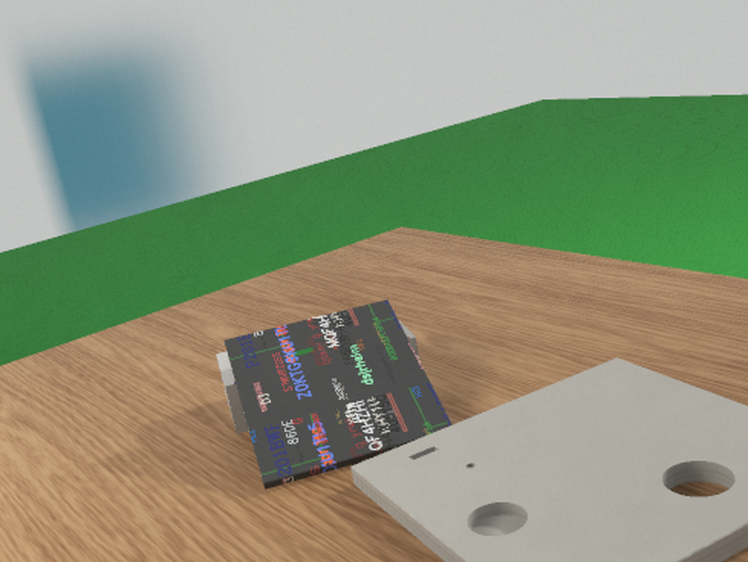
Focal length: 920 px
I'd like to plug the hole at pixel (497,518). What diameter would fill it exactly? 27 millimetres.
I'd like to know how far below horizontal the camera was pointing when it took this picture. 16°.
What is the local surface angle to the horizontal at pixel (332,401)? 22°.
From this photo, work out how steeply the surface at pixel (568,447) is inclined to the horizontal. 0°.
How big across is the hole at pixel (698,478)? 31 millimetres.
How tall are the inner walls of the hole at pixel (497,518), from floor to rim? 7 millimetres.
